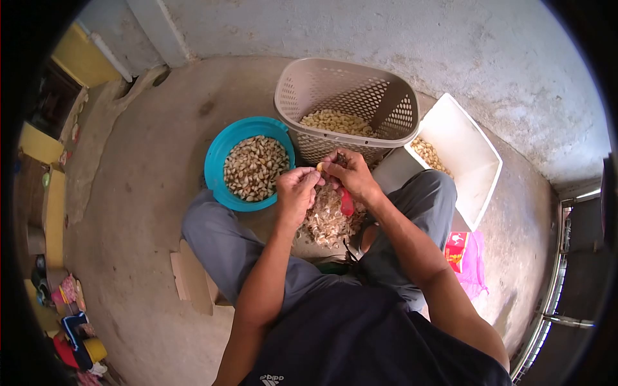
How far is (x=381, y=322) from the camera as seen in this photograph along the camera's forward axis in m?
0.265

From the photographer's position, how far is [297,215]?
37.4cm

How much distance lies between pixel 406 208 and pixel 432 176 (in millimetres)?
105

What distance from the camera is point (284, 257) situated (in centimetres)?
38.3

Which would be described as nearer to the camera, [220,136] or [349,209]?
[349,209]

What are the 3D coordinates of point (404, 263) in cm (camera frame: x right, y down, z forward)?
(18.9, 13.0, 37.7)

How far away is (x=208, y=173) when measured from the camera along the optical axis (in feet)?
2.394

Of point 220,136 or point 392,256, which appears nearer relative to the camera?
point 392,256

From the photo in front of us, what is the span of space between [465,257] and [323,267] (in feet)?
2.135

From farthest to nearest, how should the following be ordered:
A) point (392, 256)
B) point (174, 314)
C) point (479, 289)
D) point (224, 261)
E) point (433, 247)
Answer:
point (174, 314), point (479, 289), point (392, 256), point (224, 261), point (433, 247)

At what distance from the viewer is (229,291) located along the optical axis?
37.6 centimetres

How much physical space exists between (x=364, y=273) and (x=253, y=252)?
10.45 inches

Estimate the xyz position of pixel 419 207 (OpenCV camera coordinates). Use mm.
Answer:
(246, 13, 423)

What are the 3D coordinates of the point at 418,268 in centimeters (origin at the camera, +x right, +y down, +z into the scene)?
(20.9, 13.6, 34.8)

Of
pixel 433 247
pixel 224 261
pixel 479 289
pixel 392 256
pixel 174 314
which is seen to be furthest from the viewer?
pixel 174 314

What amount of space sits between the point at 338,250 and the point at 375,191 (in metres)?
0.553

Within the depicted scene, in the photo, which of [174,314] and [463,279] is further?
[174,314]

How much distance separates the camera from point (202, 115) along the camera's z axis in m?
0.946

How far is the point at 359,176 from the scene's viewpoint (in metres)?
0.370

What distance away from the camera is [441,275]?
31.8cm

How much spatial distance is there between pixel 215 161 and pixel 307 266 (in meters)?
0.605

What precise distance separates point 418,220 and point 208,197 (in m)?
0.688

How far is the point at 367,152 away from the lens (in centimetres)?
61.4
